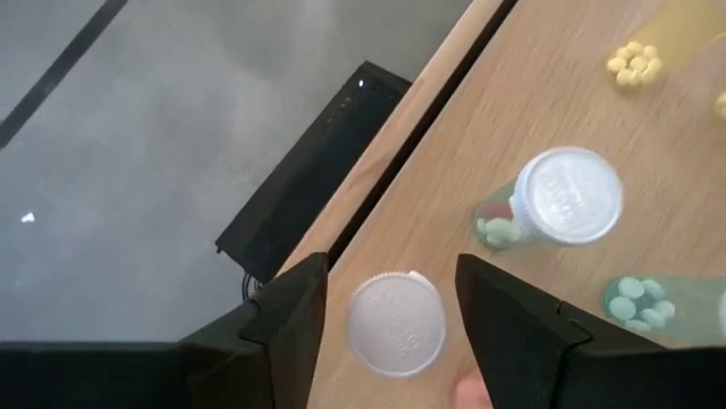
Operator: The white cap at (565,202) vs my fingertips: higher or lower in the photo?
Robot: The white cap at (565,202) is higher in the photo.
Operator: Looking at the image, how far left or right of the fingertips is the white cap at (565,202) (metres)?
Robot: That's 0.041 metres right.
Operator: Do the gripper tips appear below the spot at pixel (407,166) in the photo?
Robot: Yes.
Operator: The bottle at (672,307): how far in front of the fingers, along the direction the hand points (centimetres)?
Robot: 2.1 centimetres or so.
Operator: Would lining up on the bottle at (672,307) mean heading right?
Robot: yes
